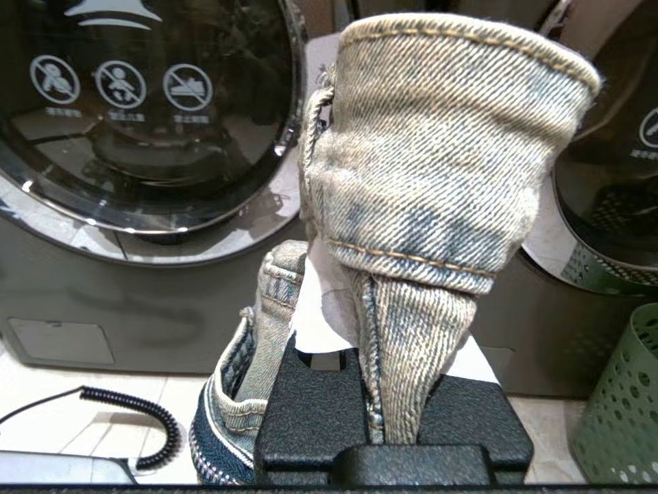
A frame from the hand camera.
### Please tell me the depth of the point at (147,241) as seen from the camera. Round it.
63 cm.

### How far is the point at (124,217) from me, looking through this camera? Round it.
61 cm.

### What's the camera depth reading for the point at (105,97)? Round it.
52 cm.

